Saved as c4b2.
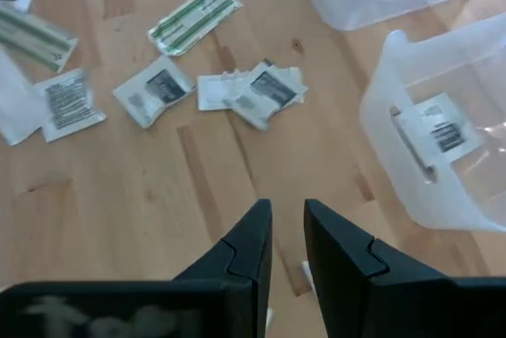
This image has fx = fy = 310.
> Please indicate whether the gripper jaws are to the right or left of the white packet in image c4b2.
right
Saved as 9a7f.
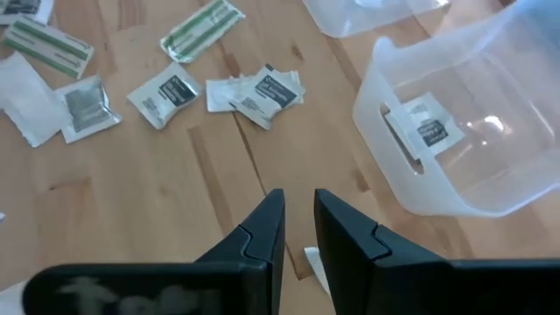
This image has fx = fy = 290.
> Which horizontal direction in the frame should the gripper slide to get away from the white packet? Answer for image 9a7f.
right
